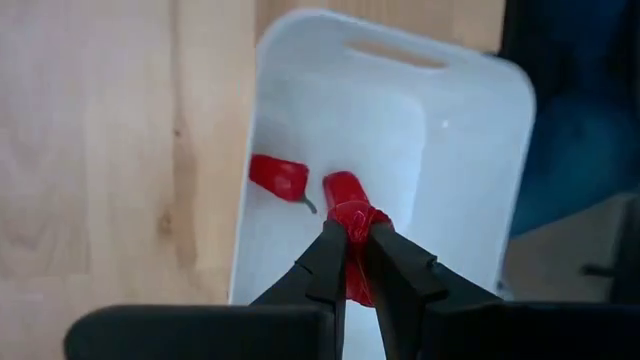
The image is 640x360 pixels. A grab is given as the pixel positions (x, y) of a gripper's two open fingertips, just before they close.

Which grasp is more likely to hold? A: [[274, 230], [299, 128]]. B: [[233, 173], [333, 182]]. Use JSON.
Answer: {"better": "A", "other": "slips"}

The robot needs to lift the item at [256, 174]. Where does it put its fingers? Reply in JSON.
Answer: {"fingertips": [[271, 212], [290, 143]]}

